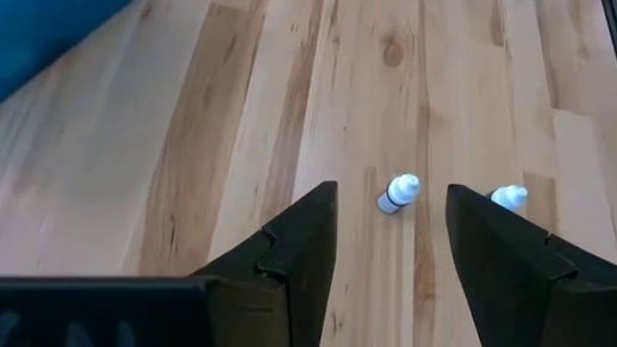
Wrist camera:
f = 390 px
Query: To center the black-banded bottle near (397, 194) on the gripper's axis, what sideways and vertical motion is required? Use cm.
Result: right by 1.0 cm and down by 6.5 cm
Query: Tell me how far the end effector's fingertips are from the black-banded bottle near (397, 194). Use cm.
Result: 14.0 cm
